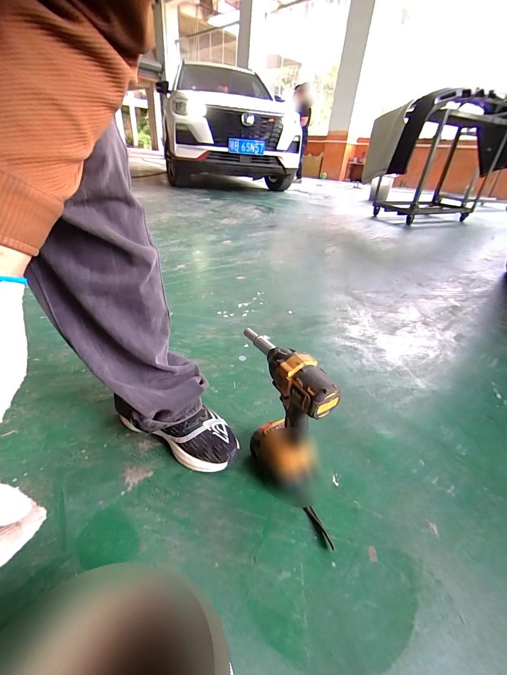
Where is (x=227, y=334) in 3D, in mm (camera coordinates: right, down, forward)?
(-89, -10, 984)

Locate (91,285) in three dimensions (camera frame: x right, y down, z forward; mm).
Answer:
(-227, -73, 410)

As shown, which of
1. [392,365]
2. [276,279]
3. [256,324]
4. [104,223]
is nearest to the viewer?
[104,223]

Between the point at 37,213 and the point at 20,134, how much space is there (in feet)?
0.18

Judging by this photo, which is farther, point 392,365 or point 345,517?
point 392,365

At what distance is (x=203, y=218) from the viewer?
8.374 feet

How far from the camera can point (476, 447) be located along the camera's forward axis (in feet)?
2.11

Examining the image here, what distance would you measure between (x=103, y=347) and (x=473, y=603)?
664 mm

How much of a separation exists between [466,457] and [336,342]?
46.7cm

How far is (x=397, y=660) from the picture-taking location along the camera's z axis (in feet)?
1.16

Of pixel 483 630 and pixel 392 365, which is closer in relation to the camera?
pixel 483 630

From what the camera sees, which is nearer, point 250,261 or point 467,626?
point 467,626

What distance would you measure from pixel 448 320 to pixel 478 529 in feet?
2.82

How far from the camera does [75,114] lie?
243 mm

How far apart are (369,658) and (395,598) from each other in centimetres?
8.0

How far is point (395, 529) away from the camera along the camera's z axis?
0.48 metres

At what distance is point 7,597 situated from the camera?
0.37 meters

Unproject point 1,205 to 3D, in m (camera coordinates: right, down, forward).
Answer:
(-0.191, -0.100, 0.220)

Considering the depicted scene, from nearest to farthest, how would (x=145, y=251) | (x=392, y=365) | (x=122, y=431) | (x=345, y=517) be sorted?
(x=145, y=251)
(x=345, y=517)
(x=122, y=431)
(x=392, y=365)

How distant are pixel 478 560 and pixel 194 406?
521mm

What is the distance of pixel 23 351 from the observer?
0.841ft

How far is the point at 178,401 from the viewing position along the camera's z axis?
20.13 inches

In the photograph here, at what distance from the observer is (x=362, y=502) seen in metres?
0.51
